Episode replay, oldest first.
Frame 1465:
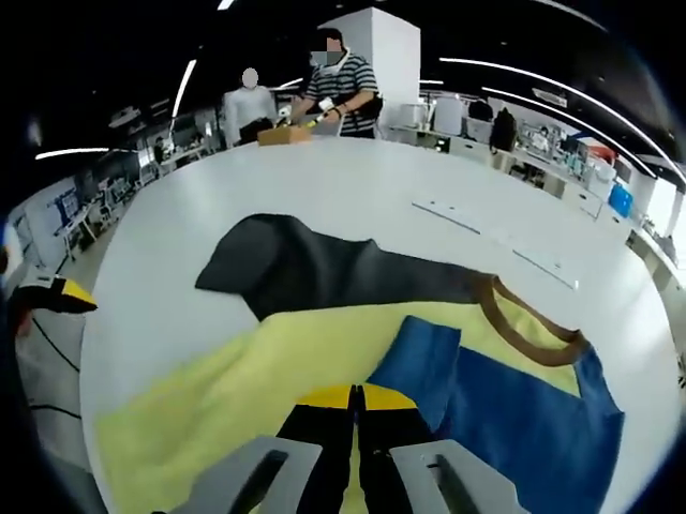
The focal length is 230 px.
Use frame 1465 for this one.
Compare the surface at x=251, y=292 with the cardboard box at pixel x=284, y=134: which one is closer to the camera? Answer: surface at x=251, y=292
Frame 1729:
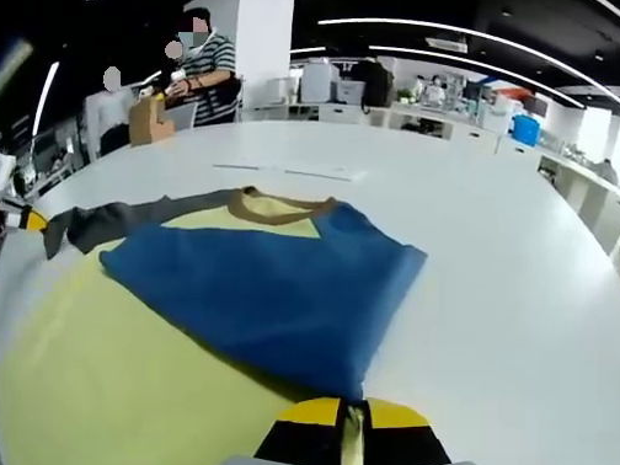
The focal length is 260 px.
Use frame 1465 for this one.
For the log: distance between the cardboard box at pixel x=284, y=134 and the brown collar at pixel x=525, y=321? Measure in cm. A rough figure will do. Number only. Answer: 123
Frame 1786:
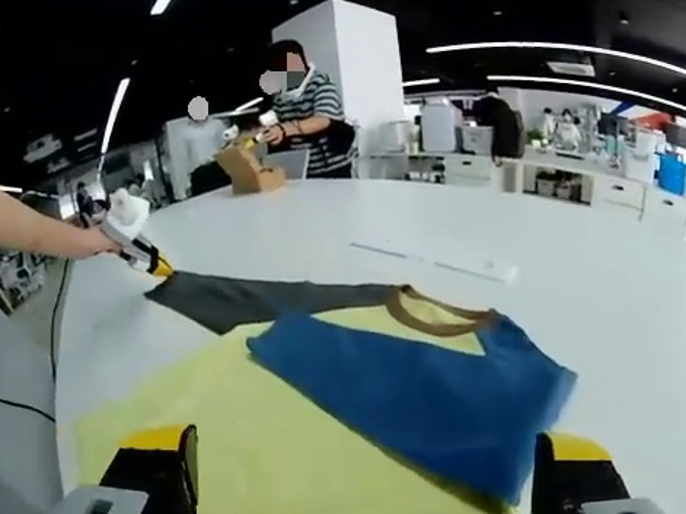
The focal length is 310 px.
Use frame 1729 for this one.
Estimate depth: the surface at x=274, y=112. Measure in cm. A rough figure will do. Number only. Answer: 267
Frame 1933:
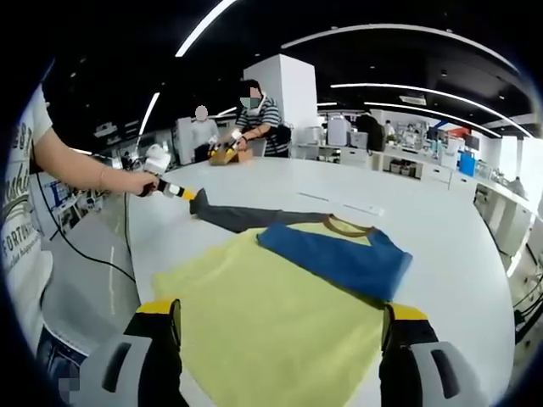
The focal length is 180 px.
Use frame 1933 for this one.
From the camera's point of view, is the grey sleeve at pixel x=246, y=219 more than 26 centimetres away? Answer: yes
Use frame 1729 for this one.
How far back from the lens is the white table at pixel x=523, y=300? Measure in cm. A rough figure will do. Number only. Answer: 16
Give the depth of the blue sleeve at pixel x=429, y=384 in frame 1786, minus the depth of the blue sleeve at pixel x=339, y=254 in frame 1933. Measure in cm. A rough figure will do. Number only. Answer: -8
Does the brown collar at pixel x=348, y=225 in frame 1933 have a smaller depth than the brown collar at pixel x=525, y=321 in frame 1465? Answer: no
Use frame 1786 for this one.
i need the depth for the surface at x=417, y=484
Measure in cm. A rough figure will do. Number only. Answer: 16
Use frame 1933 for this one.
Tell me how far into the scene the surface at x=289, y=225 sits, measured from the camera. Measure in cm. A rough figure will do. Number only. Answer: 43
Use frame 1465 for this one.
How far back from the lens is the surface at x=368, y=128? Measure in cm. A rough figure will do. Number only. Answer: 120
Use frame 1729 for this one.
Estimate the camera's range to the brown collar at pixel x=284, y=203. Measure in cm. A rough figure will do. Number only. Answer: 30
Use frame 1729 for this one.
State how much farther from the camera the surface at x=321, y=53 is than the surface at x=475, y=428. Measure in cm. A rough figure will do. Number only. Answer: 463
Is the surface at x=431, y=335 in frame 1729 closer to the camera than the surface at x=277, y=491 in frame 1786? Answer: yes
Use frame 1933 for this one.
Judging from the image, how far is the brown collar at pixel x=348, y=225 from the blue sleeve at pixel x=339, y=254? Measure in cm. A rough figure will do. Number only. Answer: 12
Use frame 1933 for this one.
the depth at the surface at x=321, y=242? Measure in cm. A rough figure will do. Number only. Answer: 36
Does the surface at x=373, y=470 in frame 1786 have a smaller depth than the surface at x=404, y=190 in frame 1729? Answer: yes
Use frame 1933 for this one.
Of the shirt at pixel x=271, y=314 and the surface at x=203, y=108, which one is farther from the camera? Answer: surface at x=203, y=108
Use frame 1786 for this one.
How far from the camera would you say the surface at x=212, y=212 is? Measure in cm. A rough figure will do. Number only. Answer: 110
